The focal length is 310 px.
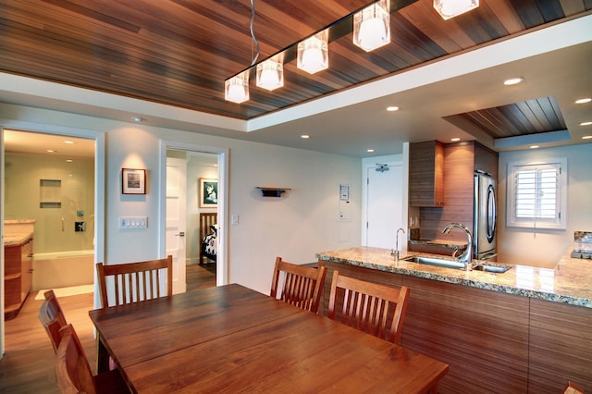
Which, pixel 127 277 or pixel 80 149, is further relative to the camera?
pixel 80 149

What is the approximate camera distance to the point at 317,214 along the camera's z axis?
16.5ft

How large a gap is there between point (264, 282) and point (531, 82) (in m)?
3.57

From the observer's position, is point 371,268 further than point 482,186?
No

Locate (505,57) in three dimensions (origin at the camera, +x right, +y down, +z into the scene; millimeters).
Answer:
(1171, -778, 1749)

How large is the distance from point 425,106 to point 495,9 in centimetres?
106

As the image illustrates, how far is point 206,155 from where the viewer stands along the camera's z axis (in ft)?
21.0

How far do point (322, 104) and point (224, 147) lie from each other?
5.31 feet

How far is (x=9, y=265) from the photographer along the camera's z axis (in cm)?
350

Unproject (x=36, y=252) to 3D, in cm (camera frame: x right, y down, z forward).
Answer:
(-458, 97, 552)

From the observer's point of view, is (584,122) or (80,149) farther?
(80,149)

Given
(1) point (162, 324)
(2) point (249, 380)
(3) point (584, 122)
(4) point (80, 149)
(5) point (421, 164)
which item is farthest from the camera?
(4) point (80, 149)

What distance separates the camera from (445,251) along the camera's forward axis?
391 centimetres

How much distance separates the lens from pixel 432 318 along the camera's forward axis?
6.97 ft

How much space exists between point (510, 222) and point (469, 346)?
3.63 metres

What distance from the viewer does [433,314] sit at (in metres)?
2.12

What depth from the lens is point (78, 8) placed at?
1.58 metres

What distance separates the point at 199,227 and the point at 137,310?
5.02m

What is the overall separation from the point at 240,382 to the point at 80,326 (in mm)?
3155

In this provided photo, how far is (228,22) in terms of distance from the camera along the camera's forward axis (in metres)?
1.66

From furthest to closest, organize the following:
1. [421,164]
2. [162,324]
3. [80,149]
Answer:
[80,149] → [421,164] → [162,324]

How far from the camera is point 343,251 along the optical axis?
9.71 ft

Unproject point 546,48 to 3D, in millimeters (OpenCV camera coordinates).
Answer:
(1293, -767, 1617)
